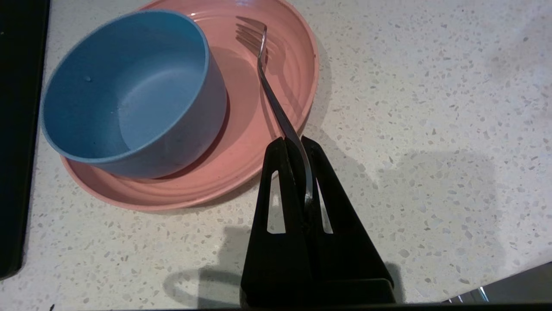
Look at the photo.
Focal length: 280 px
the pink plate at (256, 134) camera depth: 206 millimeters
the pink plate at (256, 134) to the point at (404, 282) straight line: 132 millimeters
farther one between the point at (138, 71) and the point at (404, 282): the point at (138, 71)
